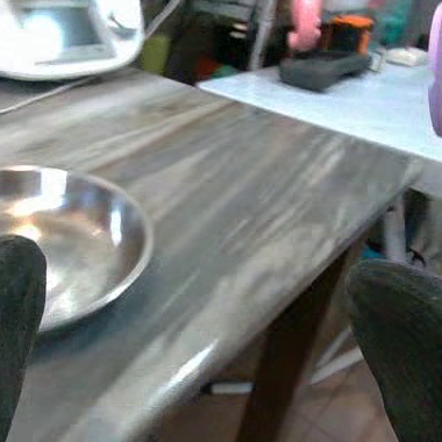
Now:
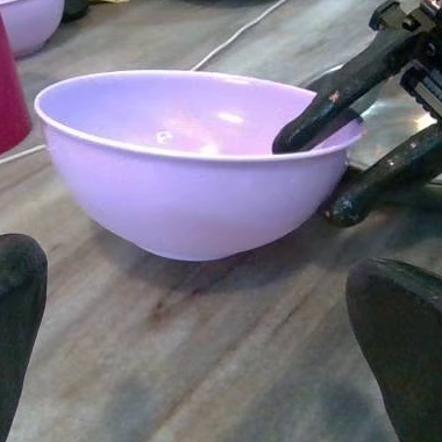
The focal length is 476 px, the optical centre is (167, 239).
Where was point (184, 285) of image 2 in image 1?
out of view
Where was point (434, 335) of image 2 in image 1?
on the gripper
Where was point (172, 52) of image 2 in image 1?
out of view
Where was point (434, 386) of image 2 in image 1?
on the gripper
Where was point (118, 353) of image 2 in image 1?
out of view
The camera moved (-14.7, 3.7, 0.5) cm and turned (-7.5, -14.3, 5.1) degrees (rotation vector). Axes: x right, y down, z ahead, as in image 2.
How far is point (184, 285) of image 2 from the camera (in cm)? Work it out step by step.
In image 1: out of view, so can't triangulate
Depth by eye ≈ 22.1 cm
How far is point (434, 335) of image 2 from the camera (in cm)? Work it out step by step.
In image 1: it moves with the camera, so can't triangulate
Depth by eye ≈ 7.3 cm
